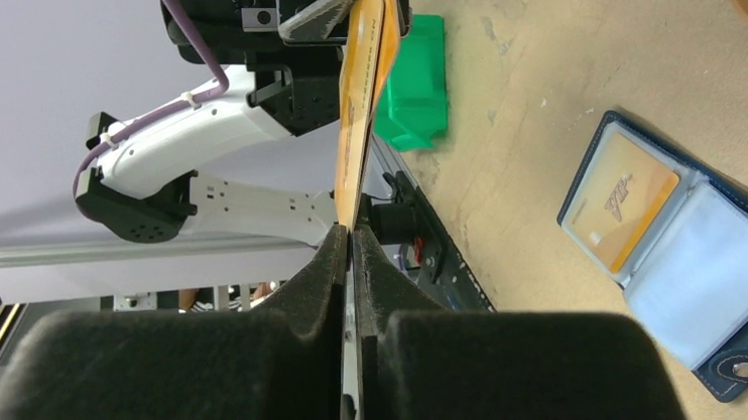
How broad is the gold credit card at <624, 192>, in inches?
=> 2.1
